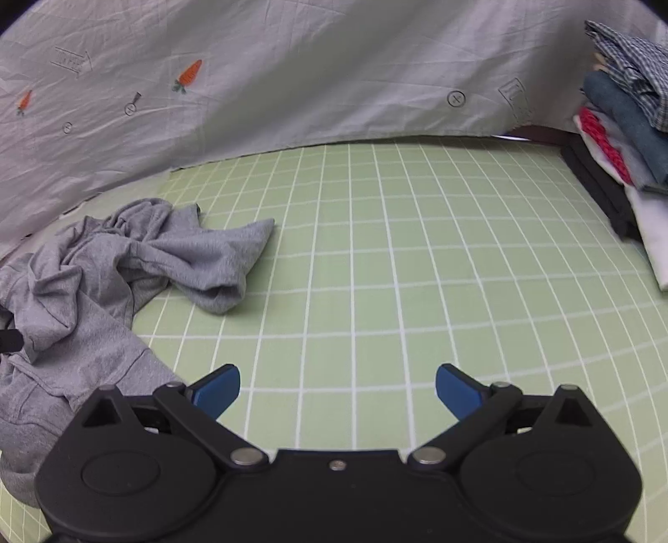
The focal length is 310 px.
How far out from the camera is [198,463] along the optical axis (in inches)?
1.90

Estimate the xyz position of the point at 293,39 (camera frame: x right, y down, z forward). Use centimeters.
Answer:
(-6.8, -36.5, 34.2)

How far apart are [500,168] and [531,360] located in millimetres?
306

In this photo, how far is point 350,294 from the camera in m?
0.265

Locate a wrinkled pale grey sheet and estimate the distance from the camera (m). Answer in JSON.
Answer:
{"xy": [313, 75], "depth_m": 0.393}

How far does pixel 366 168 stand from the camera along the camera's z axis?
40.5cm

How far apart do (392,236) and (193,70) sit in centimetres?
43.2

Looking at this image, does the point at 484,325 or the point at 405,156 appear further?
the point at 405,156

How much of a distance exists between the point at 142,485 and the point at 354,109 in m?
0.504

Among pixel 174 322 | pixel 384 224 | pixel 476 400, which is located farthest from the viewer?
pixel 384 224

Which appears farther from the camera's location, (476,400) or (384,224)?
(384,224)

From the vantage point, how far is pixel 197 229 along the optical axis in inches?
13.48

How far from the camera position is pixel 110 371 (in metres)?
0.219

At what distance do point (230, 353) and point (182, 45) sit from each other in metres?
0.489

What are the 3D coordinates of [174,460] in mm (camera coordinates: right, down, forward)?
(-32, 33, 48)

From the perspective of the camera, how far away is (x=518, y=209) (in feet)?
1.059

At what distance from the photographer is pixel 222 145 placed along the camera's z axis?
479 mm

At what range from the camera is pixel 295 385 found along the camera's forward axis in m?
0.216
